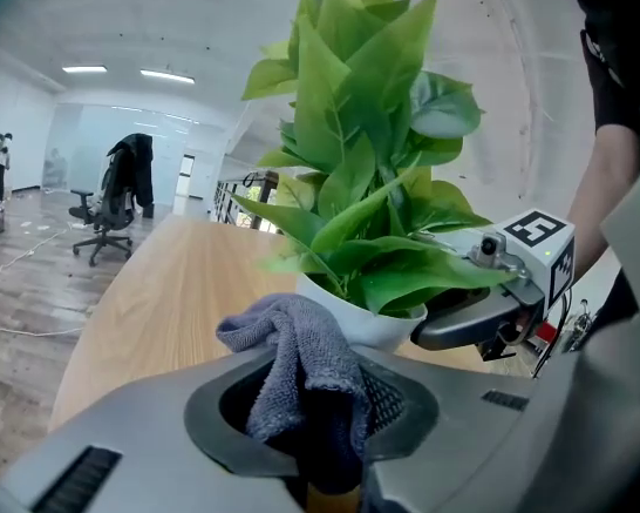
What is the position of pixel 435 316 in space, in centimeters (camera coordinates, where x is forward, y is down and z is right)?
(12.3, 4.6, 9.1)

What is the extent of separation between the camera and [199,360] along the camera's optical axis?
12.9cm

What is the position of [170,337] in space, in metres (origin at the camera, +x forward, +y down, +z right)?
(0.136, 0.083, -0.152)

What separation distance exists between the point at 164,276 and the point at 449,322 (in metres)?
0.358

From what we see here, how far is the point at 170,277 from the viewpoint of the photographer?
8.82 inches

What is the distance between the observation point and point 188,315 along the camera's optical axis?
6.88 inches

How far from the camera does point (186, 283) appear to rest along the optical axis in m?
0.229

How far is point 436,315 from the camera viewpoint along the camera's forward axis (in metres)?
0.123

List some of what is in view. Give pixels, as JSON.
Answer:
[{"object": "crumpled grey terry cloth", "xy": [285, 337]}]

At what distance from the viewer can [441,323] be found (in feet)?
0.375

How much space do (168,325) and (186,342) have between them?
0.108ft

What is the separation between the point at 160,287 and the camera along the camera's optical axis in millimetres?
194

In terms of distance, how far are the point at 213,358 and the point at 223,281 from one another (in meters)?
0.162

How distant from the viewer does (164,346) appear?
0.123m
